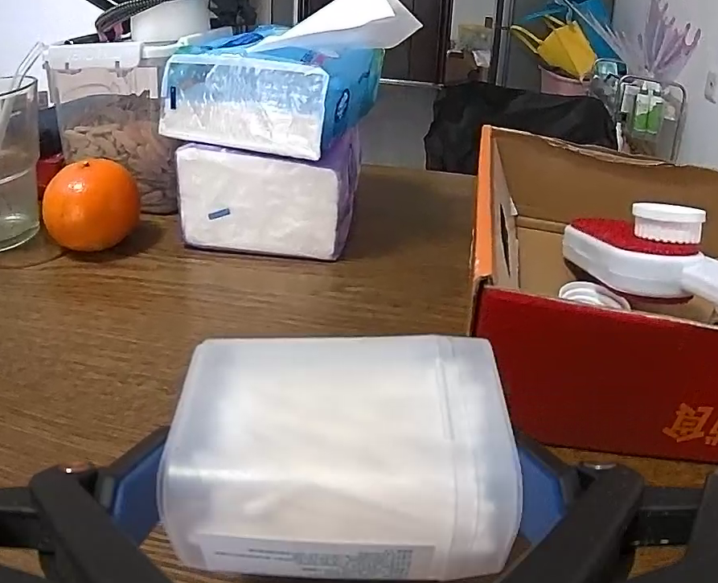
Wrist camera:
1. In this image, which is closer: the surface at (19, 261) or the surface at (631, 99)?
The surface at (19, 261).
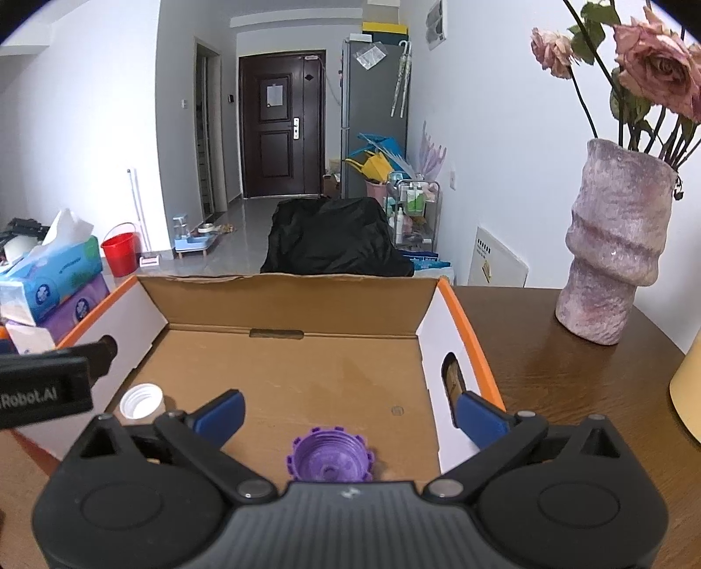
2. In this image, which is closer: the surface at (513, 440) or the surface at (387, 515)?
The surface at (387, 515).
